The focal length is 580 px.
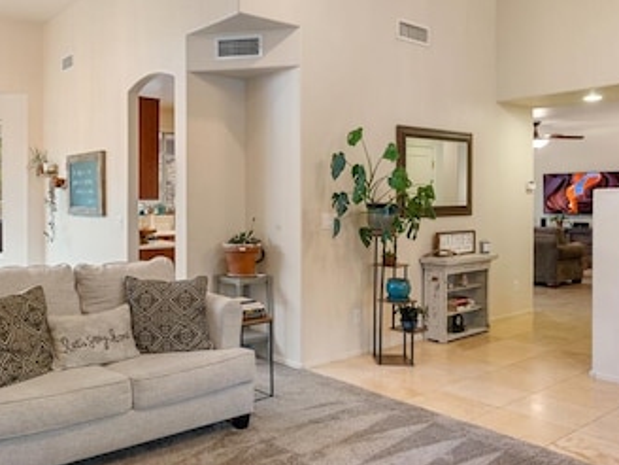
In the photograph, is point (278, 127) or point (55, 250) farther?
point (55, 250)

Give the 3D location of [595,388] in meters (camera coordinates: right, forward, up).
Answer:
(1.95, 4.45, -1.07)

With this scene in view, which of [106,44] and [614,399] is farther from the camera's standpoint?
[106,44]

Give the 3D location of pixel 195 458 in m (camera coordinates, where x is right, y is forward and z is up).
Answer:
(-0.59, 2.95, -1.14)

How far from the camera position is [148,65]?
501 cm

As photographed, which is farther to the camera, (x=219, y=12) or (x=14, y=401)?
(x=219, y=12)

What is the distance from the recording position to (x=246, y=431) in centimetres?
331

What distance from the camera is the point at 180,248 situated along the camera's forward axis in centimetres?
473

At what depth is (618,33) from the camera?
576cm

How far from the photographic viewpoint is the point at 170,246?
20.0 ft

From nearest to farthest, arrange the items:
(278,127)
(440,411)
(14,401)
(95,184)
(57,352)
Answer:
(14,401)
(57,352)
(440,411)
(278,127)
(95,184)

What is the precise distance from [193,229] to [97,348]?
6.04ft

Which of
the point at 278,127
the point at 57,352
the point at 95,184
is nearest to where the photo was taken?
the point at 57,352

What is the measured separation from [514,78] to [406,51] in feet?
5.12

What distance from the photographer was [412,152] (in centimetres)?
561

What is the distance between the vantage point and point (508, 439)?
344 centimetres

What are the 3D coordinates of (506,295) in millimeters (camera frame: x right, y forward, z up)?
(2109, 6819, -675)

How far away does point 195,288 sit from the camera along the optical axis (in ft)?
11.2

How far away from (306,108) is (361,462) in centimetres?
267

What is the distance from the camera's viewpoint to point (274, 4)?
4351 mm

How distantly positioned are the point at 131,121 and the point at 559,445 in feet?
13.7

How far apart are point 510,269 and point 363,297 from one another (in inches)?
95.4

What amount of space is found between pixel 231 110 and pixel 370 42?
136cm
